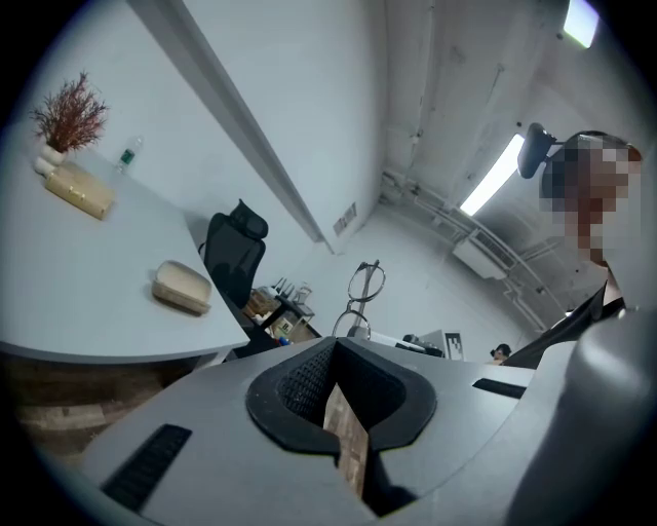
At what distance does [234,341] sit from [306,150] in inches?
53.66

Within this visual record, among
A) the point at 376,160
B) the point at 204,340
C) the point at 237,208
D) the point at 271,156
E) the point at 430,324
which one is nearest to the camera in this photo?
the point at 204,340

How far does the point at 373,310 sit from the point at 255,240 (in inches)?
88.55

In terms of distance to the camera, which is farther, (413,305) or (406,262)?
(406,262)

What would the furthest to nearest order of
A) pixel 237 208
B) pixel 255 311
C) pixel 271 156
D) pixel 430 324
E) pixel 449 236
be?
pixel 449 236 → pixel 430 324 → pixel 255 311 → pixel 271 156 → pixel 237 208

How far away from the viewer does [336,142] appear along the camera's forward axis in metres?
1.269

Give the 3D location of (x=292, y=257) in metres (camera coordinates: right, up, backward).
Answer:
(-0.572, 0.071, -2.214)

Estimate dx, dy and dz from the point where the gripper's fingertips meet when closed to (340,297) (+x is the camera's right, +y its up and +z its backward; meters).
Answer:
(0.155, -0.592, -2.685)

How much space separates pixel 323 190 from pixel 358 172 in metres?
0.677

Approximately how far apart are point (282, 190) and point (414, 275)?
252.9 centimetres

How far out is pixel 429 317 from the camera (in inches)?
93.18

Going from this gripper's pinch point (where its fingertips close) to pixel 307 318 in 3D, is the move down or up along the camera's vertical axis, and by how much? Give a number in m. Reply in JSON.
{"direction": "down", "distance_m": 0.907}

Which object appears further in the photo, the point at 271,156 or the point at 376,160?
the point at 376,160

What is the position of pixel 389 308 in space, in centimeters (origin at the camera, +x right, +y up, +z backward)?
(101.6, -81.4, -256.2)

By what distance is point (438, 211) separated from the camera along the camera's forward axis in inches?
91.67

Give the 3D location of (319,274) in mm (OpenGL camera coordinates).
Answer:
(-228, -247, -3017)

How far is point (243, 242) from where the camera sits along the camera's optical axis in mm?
979

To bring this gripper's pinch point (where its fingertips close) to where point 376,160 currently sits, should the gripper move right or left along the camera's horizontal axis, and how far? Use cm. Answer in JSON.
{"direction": "right", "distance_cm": 65.8}

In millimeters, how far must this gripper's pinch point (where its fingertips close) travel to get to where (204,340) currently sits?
372

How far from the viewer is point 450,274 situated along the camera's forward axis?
249.1 cm

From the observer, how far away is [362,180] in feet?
6.912

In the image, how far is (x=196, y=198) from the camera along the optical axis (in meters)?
0.820

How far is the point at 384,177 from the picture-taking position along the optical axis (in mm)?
2508

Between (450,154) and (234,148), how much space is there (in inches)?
93.54

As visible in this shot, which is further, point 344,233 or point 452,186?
point 344,233

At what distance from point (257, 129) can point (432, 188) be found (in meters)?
2.589

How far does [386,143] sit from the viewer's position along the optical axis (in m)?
1.904
